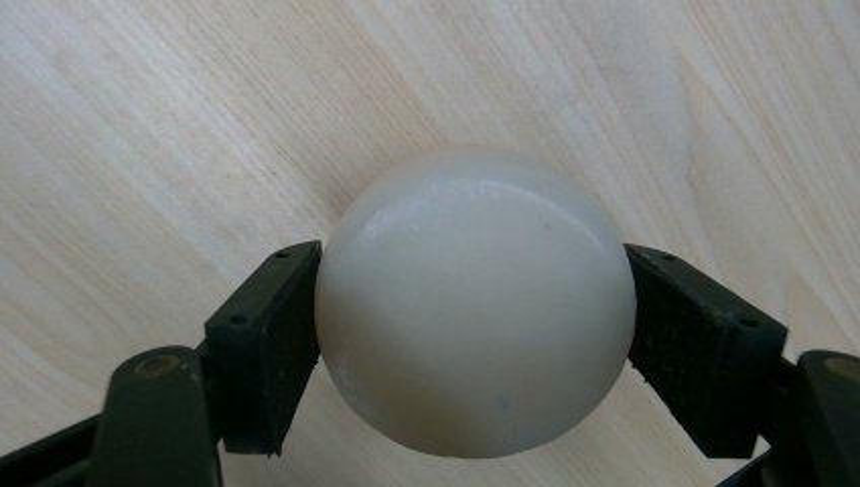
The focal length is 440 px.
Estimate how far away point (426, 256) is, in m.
0.073
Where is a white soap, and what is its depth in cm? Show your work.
Position in the image: (475, 293)
Edges: (317, 303), (633, 303)
Size in pixels = 633 - 317 = 316 px
Physical size ~ 5.8 cm
Depth = focal length * physical size / size in pixels = 440 * 5.8 / 316 = 8.1 cm
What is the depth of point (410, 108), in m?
0.130
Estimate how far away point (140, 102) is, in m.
0.123
